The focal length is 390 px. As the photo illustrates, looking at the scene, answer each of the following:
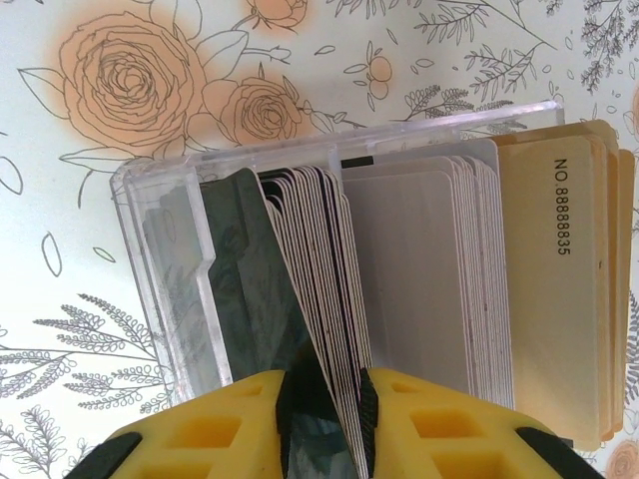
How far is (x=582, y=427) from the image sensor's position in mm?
120

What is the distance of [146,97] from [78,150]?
2.6cm

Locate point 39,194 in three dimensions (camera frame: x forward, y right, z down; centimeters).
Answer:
(11.2, -8.2, -1.3)

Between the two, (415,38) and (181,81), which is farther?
(415,38)

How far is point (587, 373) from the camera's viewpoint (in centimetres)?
11.7

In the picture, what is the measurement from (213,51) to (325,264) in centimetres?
8.5

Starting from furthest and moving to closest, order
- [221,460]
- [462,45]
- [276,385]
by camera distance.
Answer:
[462,45] > [276,385] > [221,460]

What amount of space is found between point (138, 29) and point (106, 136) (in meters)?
0.03

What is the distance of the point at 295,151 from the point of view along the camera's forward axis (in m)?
0.14

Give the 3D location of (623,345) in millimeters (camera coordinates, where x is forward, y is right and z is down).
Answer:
(123, 96, 34)

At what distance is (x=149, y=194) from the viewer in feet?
0.41

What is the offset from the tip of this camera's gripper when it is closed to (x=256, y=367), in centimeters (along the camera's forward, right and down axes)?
(0.4, -1.8, -0.4)

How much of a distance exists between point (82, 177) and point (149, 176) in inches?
0.73

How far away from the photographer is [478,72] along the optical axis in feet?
0.57

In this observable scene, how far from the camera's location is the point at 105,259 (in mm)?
121

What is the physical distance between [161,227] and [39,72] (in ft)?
0.18

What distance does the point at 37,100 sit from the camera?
10.9 centimetres

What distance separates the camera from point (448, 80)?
16.8 cm

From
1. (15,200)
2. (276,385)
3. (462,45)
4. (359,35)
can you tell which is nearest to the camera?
(276,385)

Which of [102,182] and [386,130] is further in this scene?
[386,130]

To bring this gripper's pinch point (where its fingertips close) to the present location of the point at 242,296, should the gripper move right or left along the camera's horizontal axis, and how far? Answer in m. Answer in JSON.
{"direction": "left", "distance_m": 0.020}

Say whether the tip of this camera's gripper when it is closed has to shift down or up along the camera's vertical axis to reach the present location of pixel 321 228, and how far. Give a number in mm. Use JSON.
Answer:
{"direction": "up", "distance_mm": 38}

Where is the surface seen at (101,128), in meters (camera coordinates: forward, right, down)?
(0.116, -0.067, -0.033)

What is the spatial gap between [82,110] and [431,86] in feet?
0.43

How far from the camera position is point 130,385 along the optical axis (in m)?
0.13

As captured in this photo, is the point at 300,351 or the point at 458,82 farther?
the point at 458,82

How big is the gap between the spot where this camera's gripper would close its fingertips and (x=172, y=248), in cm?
6.6
